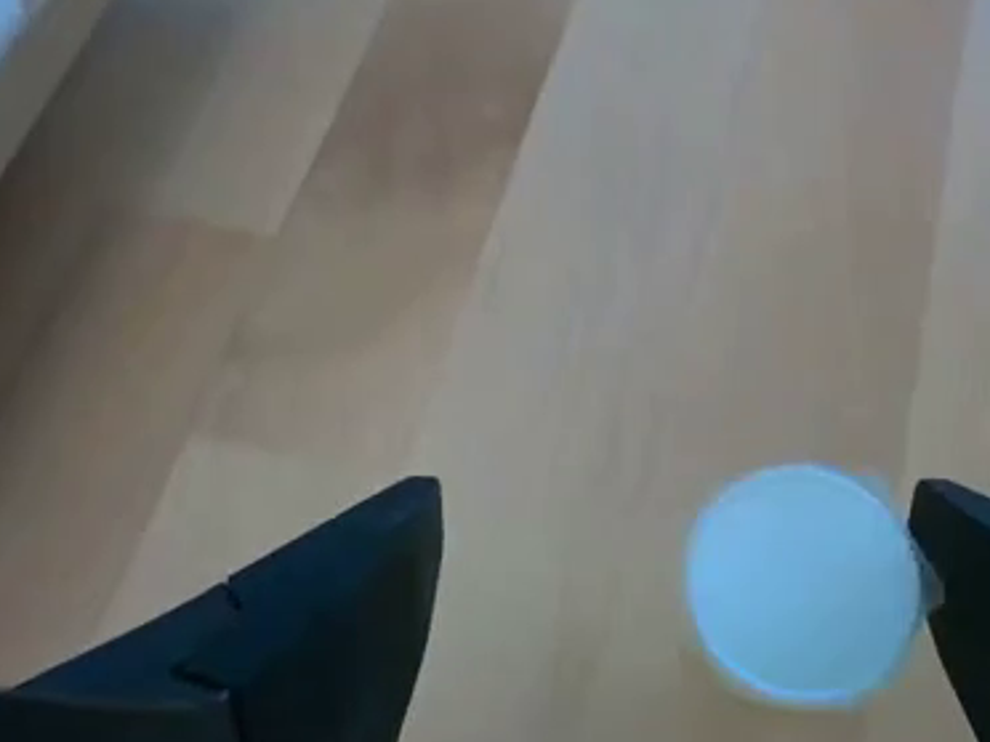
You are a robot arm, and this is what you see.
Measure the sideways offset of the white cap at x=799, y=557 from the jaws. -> Right by 12 mm
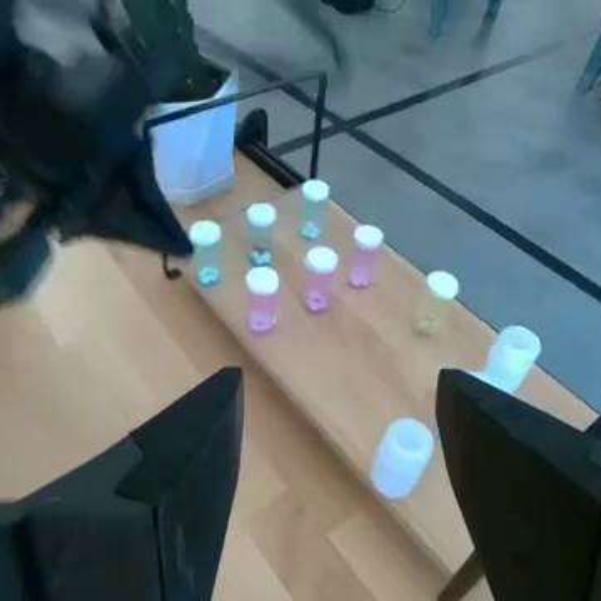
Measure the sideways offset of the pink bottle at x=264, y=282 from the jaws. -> Left by 33 mm
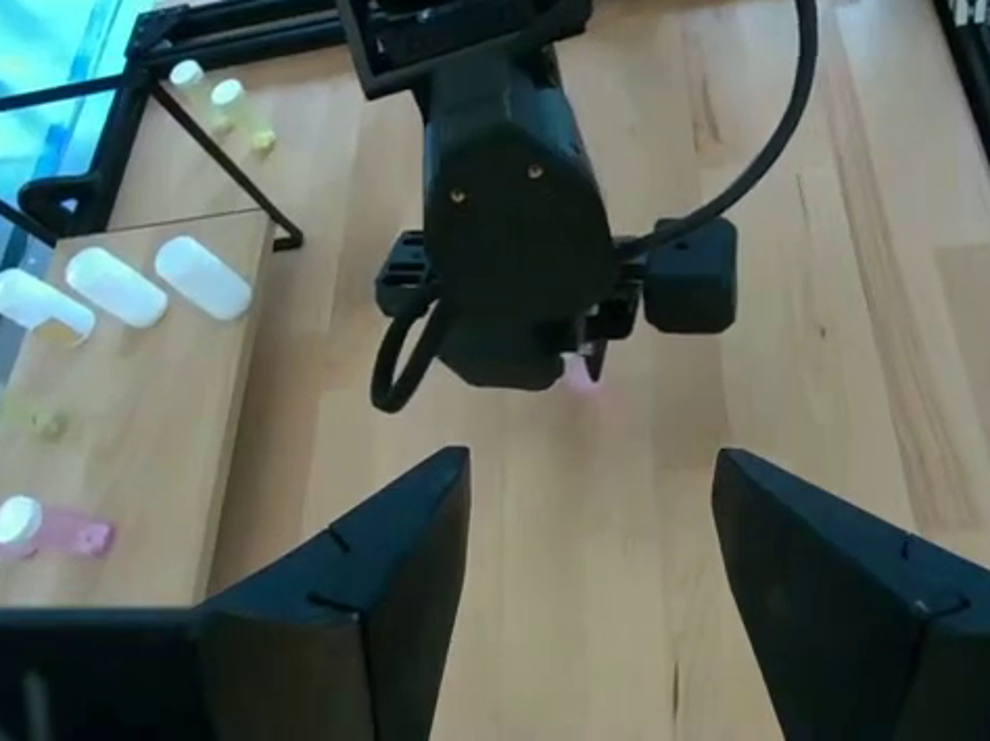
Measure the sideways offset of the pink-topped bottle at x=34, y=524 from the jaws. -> Left by 290 mm
